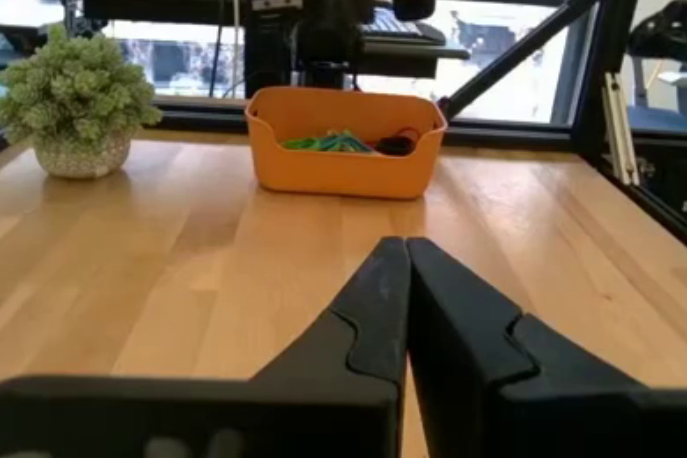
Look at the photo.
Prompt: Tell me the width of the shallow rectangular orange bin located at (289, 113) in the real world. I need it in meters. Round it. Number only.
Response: 0.19

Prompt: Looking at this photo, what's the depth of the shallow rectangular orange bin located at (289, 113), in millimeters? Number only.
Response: 682

